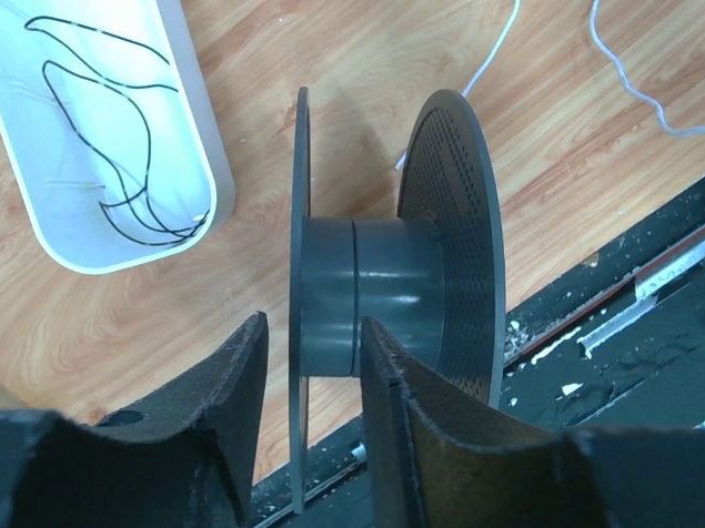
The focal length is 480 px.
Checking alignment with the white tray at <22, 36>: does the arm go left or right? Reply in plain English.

Should be left.

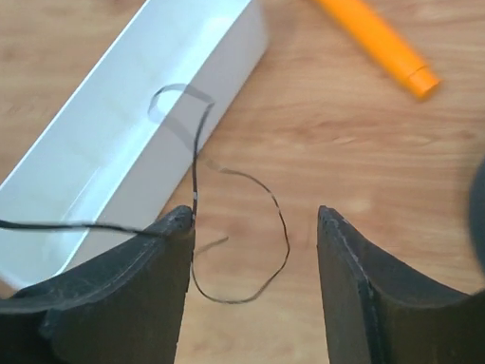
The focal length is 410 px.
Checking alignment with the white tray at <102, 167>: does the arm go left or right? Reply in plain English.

Should be left.

